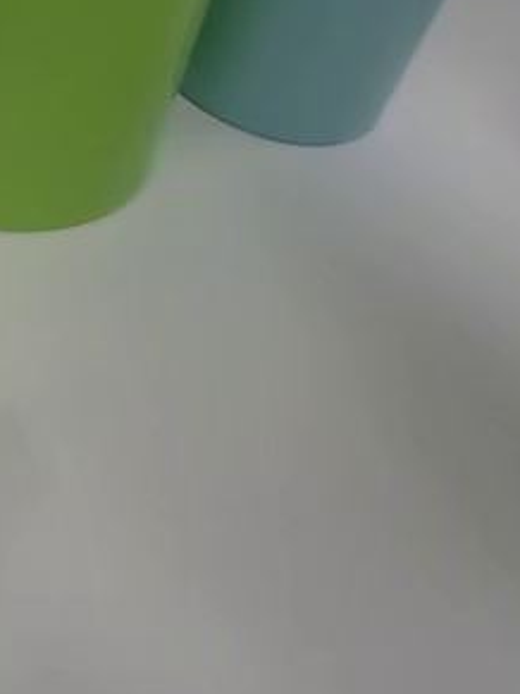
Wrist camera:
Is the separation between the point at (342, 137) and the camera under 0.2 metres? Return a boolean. false
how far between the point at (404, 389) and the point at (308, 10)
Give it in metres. 0.191
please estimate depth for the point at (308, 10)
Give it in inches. 17.9
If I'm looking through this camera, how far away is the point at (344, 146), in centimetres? 53.3
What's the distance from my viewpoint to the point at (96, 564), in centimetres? 31.5
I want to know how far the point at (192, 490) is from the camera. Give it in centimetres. 34.7
